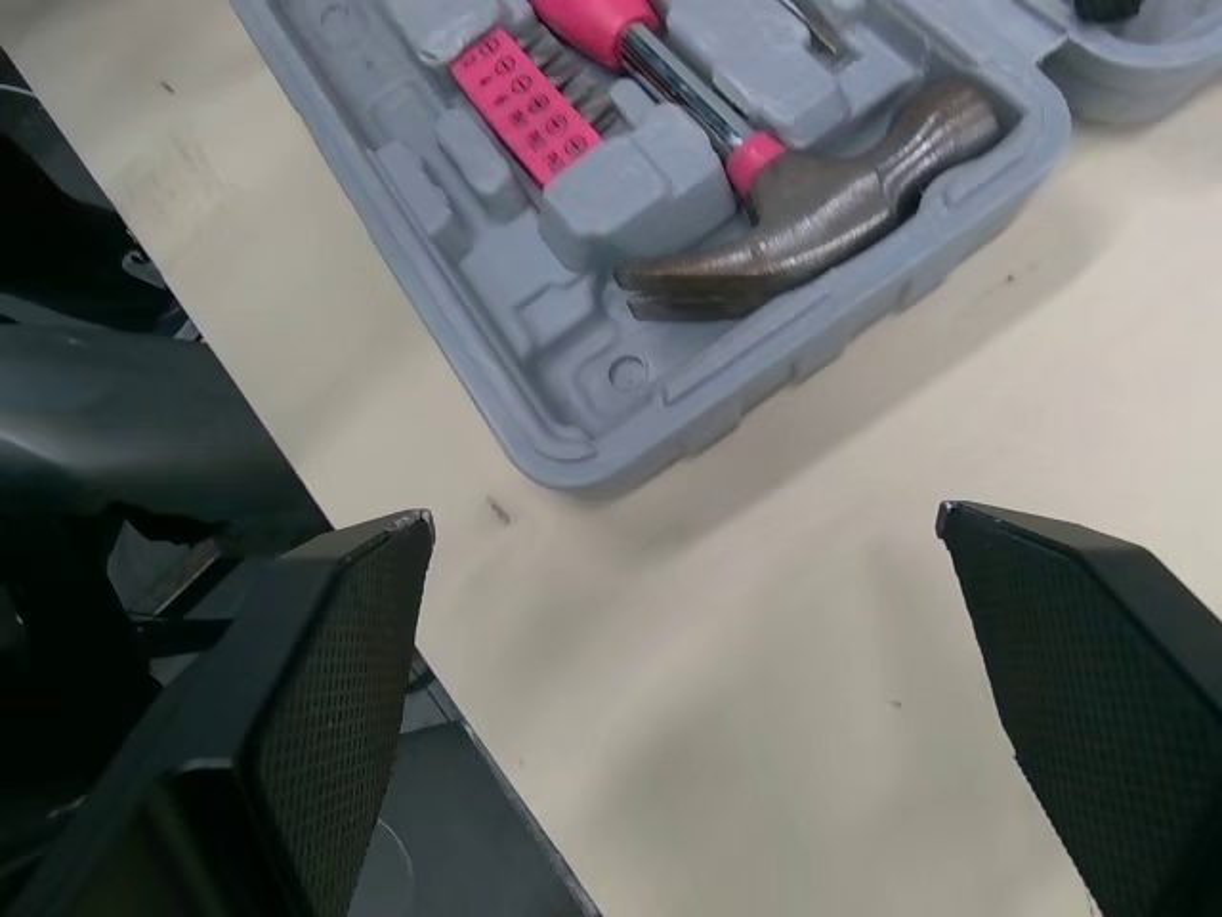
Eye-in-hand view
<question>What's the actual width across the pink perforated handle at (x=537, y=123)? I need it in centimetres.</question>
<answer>1.6 centimeters</answer>
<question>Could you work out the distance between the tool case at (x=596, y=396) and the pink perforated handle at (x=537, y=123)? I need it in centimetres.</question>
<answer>6.3 centimeters</answer>
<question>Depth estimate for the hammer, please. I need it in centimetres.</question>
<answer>14.3 centimeters</answer>
